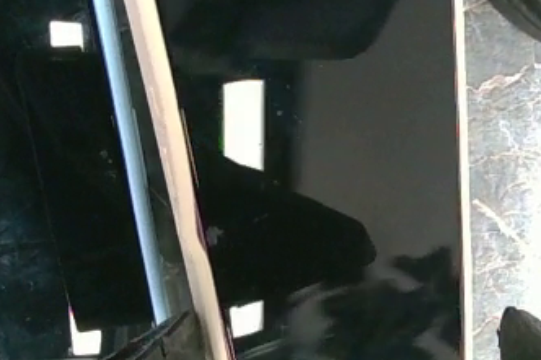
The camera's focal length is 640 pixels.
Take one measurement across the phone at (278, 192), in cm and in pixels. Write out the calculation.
Physical size ≈ 7.5 cm
Edges: (174, 216), (467, 151)
Size in pixels = √((467 − 174)² + (216 − 151)²) = 300 px
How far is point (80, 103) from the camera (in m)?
0.133
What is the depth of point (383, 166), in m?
0.157
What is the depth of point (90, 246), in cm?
14.4
